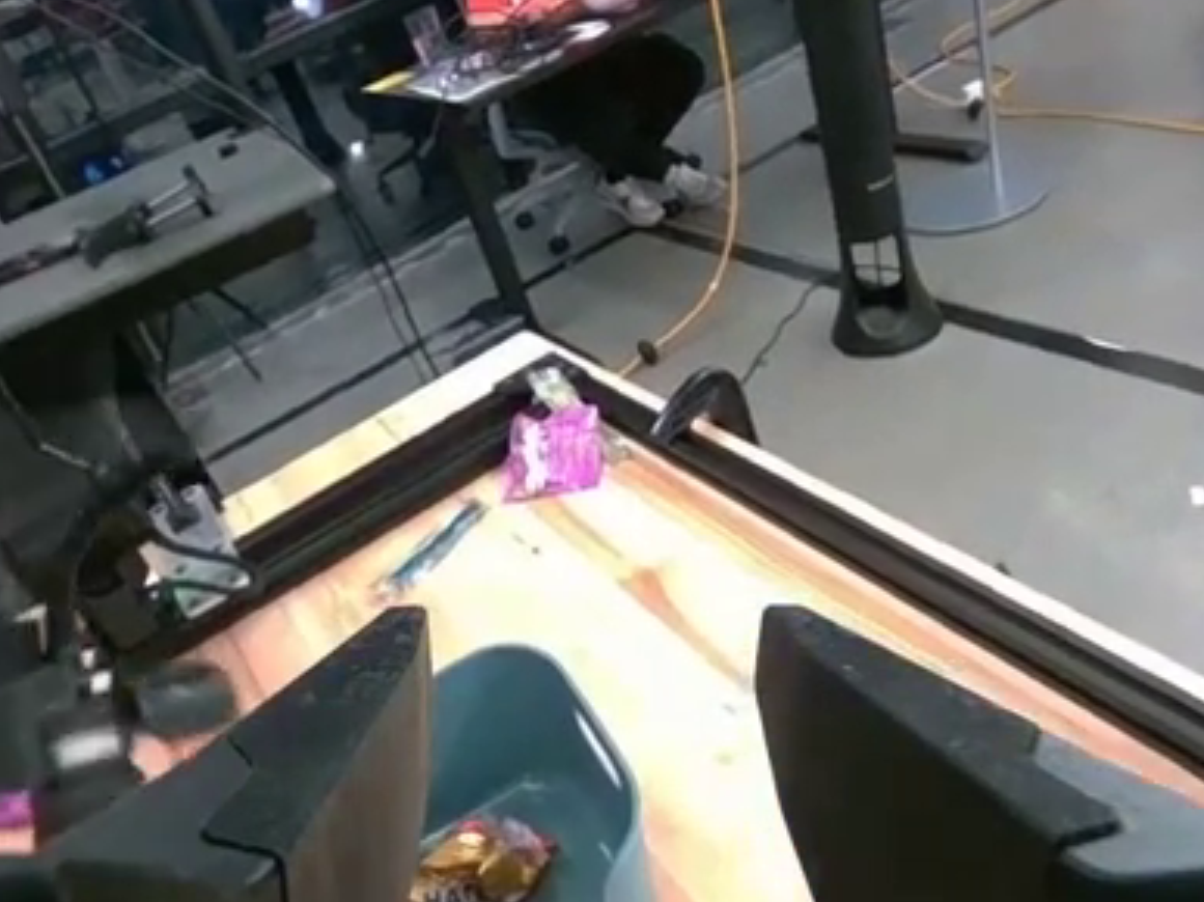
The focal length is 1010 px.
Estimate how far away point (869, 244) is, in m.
2.291
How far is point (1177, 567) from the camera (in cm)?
156.9
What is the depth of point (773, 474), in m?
0.634
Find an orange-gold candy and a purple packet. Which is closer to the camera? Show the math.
Orange-gold candy: at (483, 866), depth ~ 44.4 cm
Purple packet: at (552, 468), depth ~ 72.7 cm
Comparison: 44.4 < 72.7
Closer: orange-gold candy
